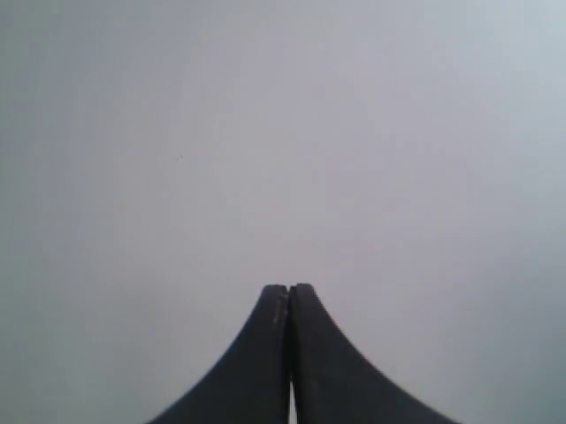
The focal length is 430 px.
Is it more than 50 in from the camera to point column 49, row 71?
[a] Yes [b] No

b

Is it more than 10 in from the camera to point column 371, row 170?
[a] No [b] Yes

b

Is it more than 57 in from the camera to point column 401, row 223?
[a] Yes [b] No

b

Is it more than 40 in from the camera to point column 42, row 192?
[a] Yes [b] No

b

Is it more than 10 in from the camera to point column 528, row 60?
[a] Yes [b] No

a

